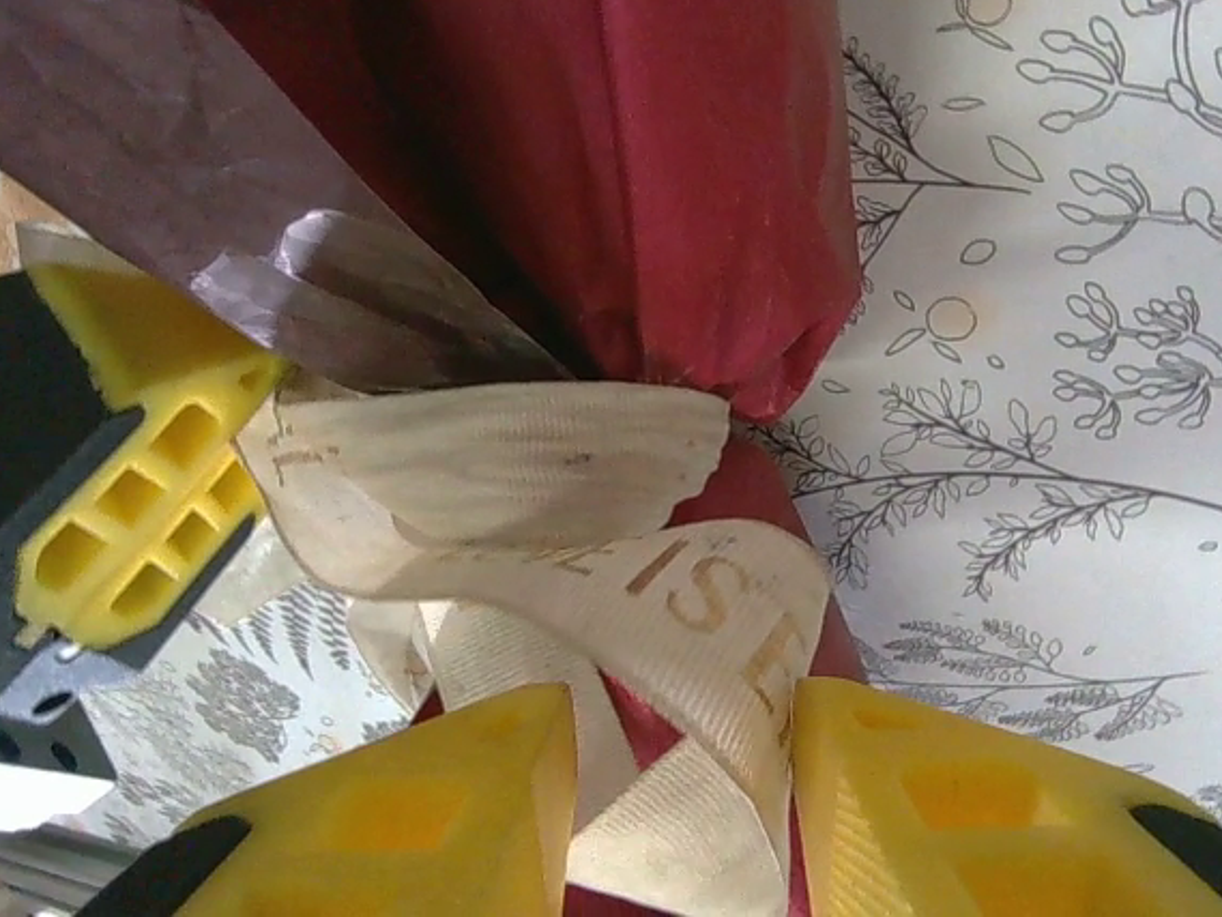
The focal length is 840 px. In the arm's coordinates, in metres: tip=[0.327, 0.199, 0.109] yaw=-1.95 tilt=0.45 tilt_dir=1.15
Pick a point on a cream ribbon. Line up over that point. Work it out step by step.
Cream ribbon: pixel (503, 510)
Where the gripper would land: (701, 693)
Error right in the picture ≈ -0.040 m
Error up in the picture ≈ 0.006 m
Picture right, in the arm's axes = (cos(yaw), sin(yaw)) = (cos(-1.95), sin(-1.95)) = (-0.370, -0.929)
Picture up, in the arm's axes = (-sin(yaw), cos(yaw)) = (0.929, -0.370)
Move = error right · picture right + error up · picture up = -0.040 · (-0.370, -0.929) + 0.006 · (0.929, -0.370) = (0.020, 0.035) m
Goal = tip + move = (0.327, 0.199) + (0.020, 0.035) = (0.347, 0.234) m
Distance to move = √(0.020² + 0.035²) = 0.040 m
Already lined up (within 0.02 m)? 0.040 ≥ 0.02, so no
